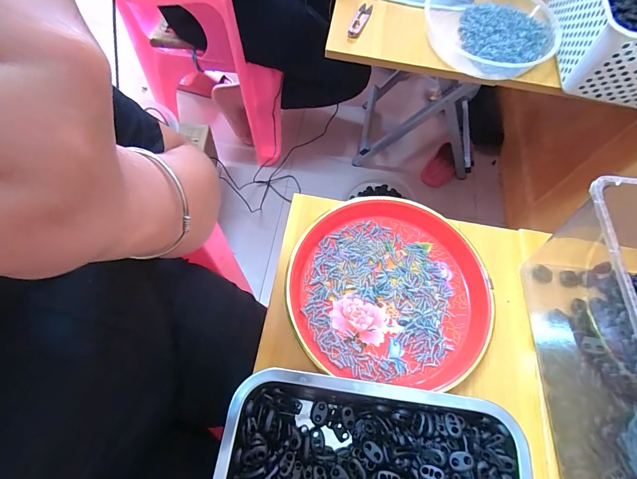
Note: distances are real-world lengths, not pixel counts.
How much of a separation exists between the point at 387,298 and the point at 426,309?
0.045 m

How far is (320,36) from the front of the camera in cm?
81.7

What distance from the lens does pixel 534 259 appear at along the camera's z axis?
16.81 inches

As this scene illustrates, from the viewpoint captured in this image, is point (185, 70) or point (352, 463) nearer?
point (352, 463)

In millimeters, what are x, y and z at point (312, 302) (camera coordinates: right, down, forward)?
(-6, 70, 367)

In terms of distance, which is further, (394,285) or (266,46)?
(266,46)

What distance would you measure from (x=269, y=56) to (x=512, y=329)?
2.623 ft

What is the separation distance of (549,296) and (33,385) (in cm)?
58.8

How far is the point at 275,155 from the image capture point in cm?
107.4

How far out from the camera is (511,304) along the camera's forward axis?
0.398 meters

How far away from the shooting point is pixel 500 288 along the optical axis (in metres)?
0.407

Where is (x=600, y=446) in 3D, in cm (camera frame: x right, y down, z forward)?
(26.7, 19.6, 31.2)

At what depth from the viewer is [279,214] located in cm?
100.8

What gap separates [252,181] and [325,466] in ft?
2.797

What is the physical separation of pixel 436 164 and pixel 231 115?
2.335 ft

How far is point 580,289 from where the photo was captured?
41.2cm

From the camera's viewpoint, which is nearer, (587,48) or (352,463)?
(352,463)

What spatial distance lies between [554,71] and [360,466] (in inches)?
28.78

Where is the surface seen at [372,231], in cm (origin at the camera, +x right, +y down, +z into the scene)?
(6.7, -1.0, 41.2)

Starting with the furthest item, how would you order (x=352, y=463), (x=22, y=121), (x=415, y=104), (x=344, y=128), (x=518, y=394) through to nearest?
(x=415, y=104)
(x=344, y=128)
(x=518, y=394)
(x=352, y=463)
(x=22, y=121)

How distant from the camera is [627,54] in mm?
523

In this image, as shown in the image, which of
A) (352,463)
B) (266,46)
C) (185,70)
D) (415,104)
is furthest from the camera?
(415,104)

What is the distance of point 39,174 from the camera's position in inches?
2.74
